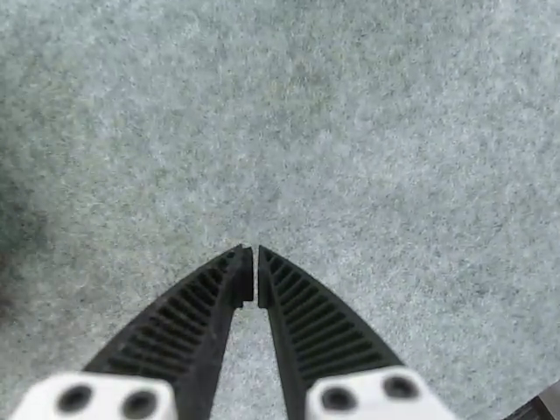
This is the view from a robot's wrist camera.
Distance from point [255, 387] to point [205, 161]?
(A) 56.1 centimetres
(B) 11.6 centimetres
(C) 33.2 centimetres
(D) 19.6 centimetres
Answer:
B
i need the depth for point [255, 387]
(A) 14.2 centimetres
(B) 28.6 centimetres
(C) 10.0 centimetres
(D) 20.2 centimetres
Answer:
D
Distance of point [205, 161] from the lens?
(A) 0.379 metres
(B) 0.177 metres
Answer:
B
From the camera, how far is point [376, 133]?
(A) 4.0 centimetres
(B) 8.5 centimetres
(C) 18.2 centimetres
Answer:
C
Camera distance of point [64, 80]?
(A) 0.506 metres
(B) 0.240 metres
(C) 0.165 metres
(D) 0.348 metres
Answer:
C
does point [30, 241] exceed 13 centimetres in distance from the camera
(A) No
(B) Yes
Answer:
B
